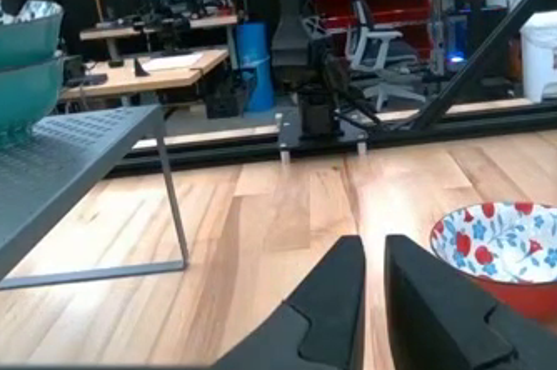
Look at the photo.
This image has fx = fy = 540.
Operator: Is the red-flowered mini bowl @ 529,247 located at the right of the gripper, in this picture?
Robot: Yes
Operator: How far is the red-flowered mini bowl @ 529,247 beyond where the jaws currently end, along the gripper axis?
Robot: 28.3 cm
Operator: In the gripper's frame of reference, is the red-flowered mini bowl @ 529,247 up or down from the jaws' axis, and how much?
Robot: 14.7 cm down
